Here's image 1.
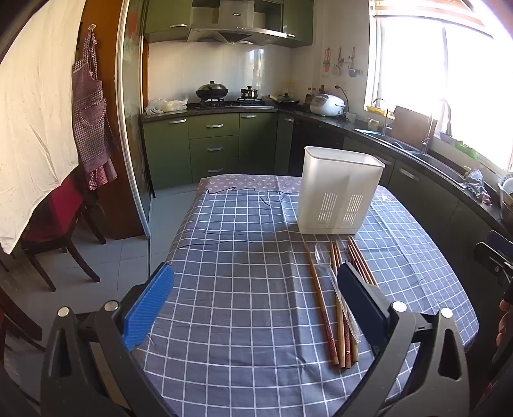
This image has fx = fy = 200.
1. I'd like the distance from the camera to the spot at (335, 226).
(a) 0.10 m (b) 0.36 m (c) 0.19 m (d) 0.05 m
(b) 0.36 m
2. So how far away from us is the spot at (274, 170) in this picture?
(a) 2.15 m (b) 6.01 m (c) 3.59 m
(a) 2.15 m
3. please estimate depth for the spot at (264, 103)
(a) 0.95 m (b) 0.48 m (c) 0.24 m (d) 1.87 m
(d) 1.87 m
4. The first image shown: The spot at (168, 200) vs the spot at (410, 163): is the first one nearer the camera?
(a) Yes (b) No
(b) No
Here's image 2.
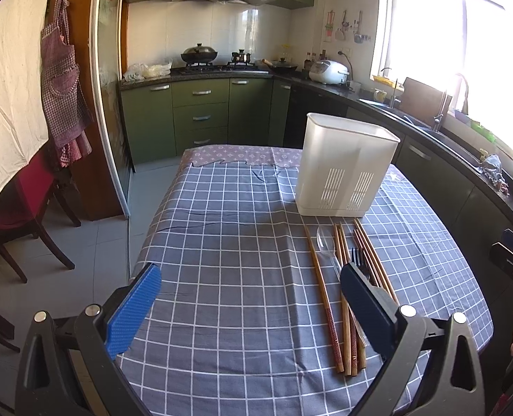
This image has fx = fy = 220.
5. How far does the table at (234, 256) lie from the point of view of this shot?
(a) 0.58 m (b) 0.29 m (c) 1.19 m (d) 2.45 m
(b) 0.29 m
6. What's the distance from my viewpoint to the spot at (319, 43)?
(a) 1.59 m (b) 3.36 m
(a) 1.59 m
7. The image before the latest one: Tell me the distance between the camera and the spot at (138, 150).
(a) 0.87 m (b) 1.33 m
(b) 1.33 m
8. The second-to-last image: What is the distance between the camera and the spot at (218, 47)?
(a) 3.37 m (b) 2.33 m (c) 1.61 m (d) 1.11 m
(c) 1.61 m
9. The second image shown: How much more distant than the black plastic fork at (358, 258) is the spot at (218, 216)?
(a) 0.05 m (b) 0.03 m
(a) 0.05 m
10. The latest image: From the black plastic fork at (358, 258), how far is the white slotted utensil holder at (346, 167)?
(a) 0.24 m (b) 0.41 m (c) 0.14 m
(c) 0.14 m
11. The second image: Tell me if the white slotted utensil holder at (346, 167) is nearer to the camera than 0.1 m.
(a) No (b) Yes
(a) No
